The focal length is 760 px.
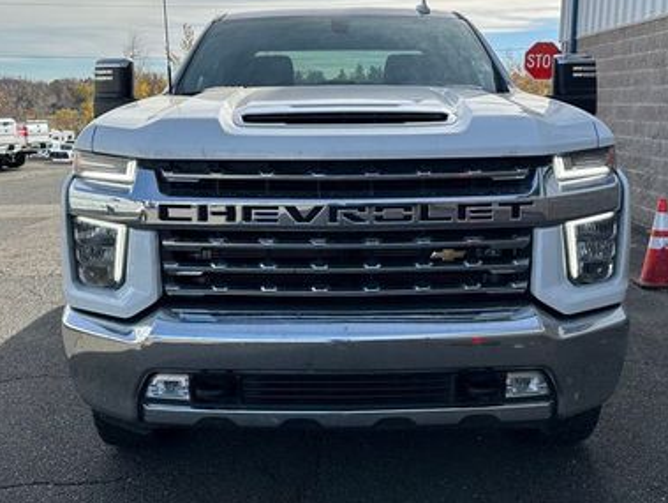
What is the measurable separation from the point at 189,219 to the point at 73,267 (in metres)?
0.52

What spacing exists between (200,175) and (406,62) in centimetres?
180

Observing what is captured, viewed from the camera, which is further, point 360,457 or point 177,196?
point 360,457

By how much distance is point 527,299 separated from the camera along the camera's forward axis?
101 inches

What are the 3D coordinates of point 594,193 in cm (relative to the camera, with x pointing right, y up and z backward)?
(89, 20, -258)

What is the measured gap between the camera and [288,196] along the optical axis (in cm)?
247

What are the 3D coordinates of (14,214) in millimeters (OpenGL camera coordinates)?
(-4867, 569, -11500)

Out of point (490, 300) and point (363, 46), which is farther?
point (363, 46)

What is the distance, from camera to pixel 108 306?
2.56 meters

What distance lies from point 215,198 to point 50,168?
2416 cm

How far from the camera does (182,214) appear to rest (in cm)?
247

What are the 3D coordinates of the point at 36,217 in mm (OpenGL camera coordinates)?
(-4360, 494, -11036)

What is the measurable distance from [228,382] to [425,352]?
65 cm

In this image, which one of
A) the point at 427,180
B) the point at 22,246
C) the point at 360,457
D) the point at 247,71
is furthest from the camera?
the point at 22,246

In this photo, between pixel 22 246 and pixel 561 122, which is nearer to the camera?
pixel 561 122

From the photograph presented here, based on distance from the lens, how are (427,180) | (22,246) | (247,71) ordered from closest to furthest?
(427,180), (247,71), (22,246)

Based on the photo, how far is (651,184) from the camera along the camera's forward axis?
8.89m

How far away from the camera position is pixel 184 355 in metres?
2.44

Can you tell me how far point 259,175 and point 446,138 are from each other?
624mm

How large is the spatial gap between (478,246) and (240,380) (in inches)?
35.4

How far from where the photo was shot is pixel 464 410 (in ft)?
8.24

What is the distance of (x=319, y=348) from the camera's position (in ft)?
7.87

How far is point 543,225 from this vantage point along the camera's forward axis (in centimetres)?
251
